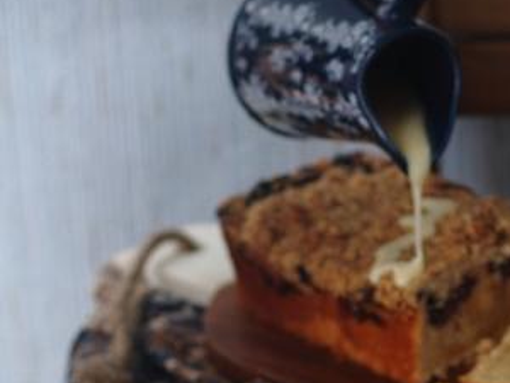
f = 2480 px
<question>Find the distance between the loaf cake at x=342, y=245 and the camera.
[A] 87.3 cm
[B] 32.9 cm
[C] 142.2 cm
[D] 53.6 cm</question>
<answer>C</answer>
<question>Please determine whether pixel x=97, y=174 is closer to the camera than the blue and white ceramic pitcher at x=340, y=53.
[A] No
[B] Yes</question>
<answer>A</answer>
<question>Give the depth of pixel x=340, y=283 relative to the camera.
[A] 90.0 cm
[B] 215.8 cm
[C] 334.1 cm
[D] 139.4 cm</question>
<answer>D</answer>
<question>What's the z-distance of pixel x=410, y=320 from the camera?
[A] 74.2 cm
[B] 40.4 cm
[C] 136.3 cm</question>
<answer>C</answer>
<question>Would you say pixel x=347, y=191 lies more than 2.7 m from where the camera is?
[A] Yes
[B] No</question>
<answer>B</answer>
